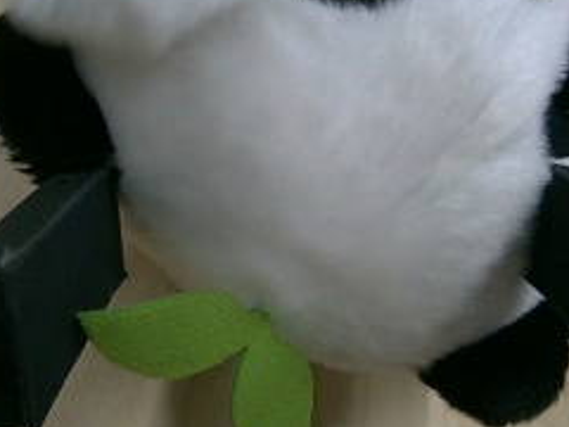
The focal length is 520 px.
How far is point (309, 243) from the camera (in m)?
0.083
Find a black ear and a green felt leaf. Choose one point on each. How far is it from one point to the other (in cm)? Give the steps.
Black ear: at (499, 378), depth ≈ 8.7 cm
Green felt leaf: at (169, 338), depth ≈ 7.8 cm
Difference in the image plane ≈ 5.5 cm
Depth difference = 8.7 - 7.8 = 0.9 cm
Straight-line distance = √(difference in the image plane² + depth difference²) = √(5.5² + 0.9²) = 5.6 cm
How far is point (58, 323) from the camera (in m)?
0.068
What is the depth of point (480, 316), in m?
0.083
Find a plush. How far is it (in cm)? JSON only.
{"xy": [340, 41], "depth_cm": 7.3}
